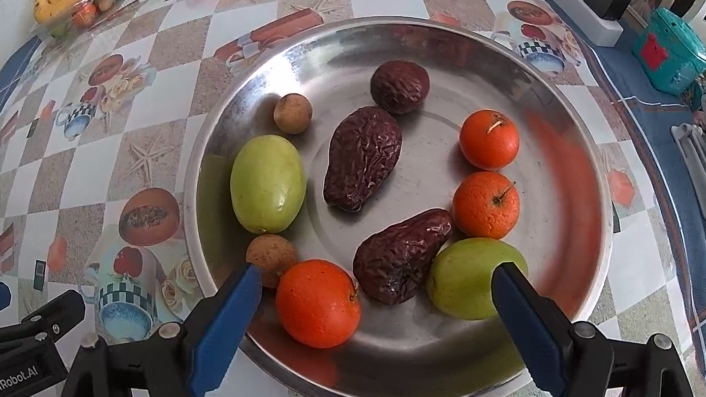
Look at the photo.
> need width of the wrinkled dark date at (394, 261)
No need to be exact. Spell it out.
Thirty millimetres.
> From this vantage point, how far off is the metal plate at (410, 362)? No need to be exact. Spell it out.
One hundred twenty-eight millimetres.
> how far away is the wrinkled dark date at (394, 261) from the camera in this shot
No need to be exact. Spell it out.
One hundred twenty-seven millimetres.
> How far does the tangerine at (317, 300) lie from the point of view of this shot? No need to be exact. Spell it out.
One hundred fifteen millimetres.
